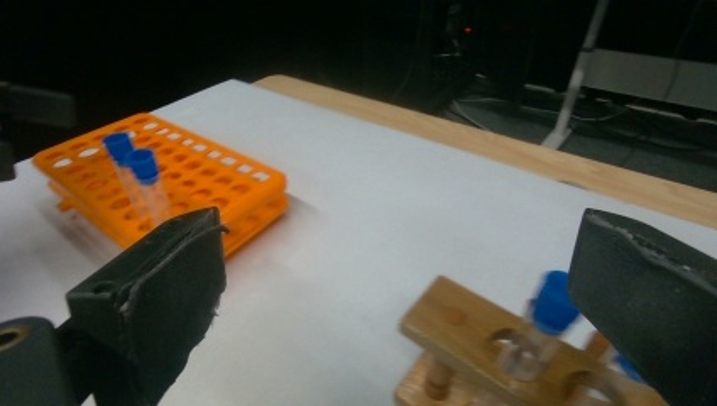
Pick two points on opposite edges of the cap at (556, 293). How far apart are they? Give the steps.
Physical span ≈ 2.2 cm
Edge pixels: (556, 271), (556, 334)
Apparent span = 334 - 271 = 63 px
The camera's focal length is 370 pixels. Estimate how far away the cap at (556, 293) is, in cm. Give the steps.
Distance = focal length · physical span / apparent span = 370 · 2.2 / 63 = 12.9 cm
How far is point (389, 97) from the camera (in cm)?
161.5
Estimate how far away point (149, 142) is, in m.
0.380
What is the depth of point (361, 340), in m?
0.248
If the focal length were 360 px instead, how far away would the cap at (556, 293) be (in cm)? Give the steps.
Distance = focal length · physical span / apparent span = 360 · 2.2 / 63 = 12.6 cm
